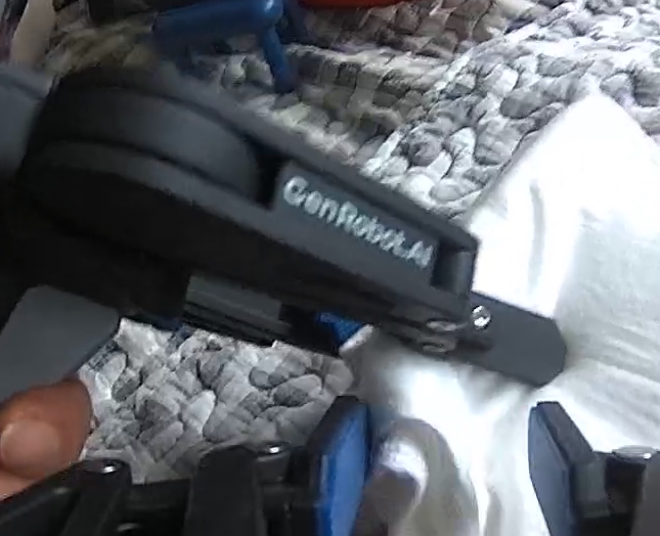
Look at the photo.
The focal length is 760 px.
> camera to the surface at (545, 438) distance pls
0.115 m
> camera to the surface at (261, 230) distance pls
0.117 m
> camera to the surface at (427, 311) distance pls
0.144 m
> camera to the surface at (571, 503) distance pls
0.095 m
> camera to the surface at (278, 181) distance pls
0.121 m
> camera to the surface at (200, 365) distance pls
0.276 m
